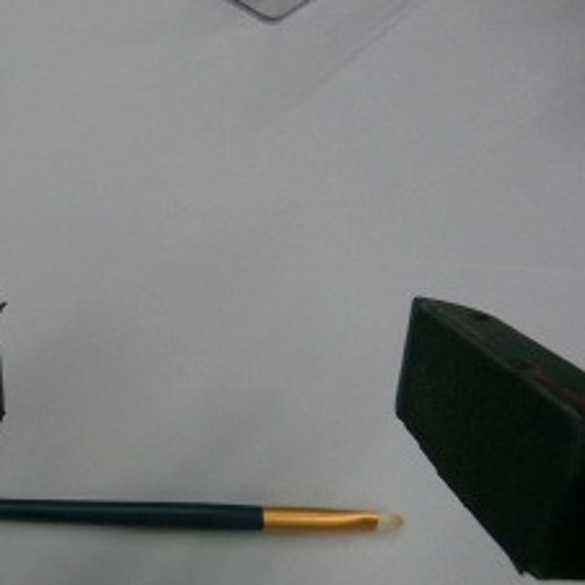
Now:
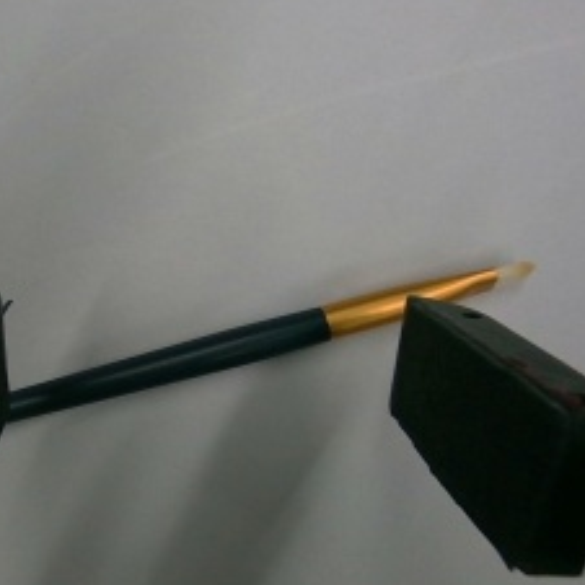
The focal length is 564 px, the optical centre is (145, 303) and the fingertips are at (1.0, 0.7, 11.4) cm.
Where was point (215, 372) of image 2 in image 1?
[167, 530]
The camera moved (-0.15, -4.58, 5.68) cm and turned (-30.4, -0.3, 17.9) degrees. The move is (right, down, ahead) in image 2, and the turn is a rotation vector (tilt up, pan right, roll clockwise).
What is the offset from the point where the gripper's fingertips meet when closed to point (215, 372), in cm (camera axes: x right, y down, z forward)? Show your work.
Same point in image 1: (167, 530)
Lens distortion: small
Without the rotation = (167, 530) rotated by (30.4, 0.3, -17.9) degrees = (188, 207)
Disparity in y = 207 − 372 = -165 px
Pixels from centre = 207 − 303 = -96 px
Depth = (focal length × move down − pixels from centre × move ahead) / disparity = (564 × (-4.58) − (-96) × 5.68) / (-165) = (-2583.12 − (-545.28)) / (-165) = -2037.84 / (-165) = 12.4 cm
Right of the camera = (x − centre x) × depth / focal length = (215 − 145) × 12.4 / 564 = 1.5 cm
Down from the camera = (y − centre y) × depth / focal length = (372 − 303) × 12.4 / 564 = 1.5 cm
From the fingertips = (right, down, depth) − fingertips = (1.5, 1.5, 12.4) − (1.0, 0.7, 11.4) = (0.5, 0.8, 1.0) cm
Would closing now pinch that exact spot? maybe
